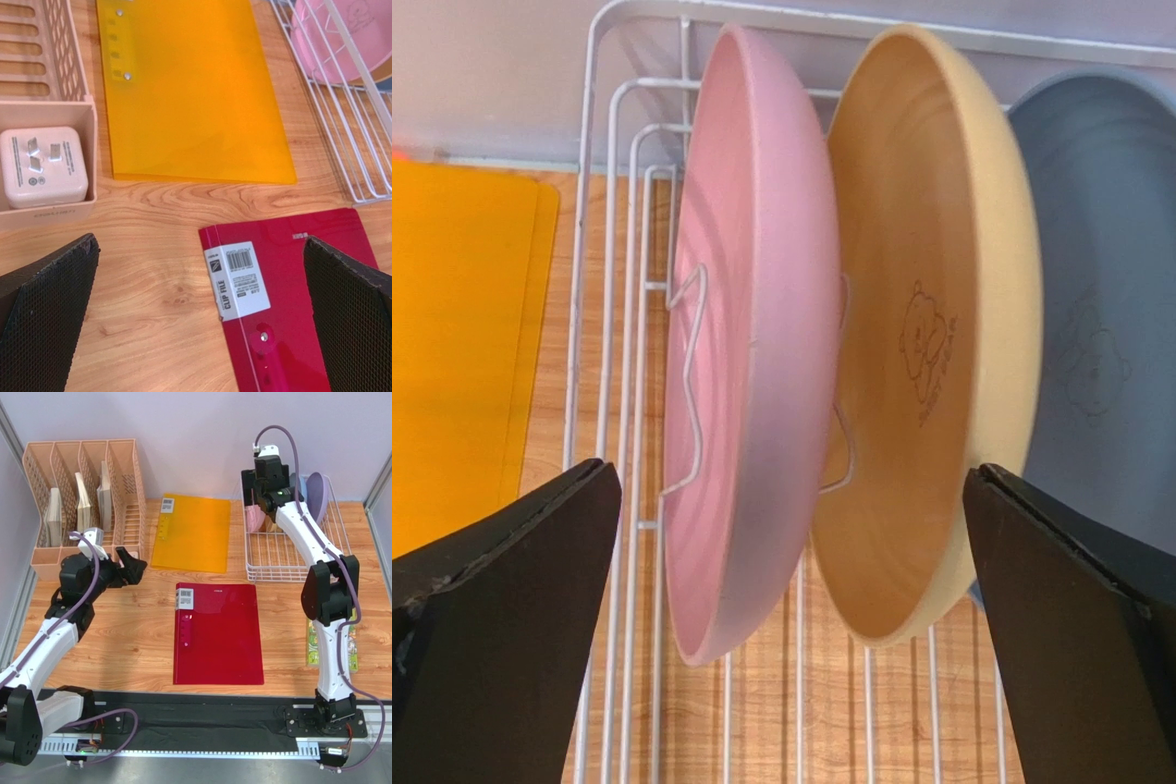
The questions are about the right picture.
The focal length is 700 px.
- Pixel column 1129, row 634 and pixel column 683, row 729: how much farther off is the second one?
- Close to 9 inches.
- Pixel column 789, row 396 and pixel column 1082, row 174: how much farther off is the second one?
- Close to 4 inches.
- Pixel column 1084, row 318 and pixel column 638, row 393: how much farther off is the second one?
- Close to 3 inches.
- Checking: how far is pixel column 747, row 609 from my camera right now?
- It's 7 inches away.
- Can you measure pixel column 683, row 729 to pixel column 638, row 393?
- 6 inches or so.
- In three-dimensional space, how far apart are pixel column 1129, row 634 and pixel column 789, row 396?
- I'd say 3 inches.
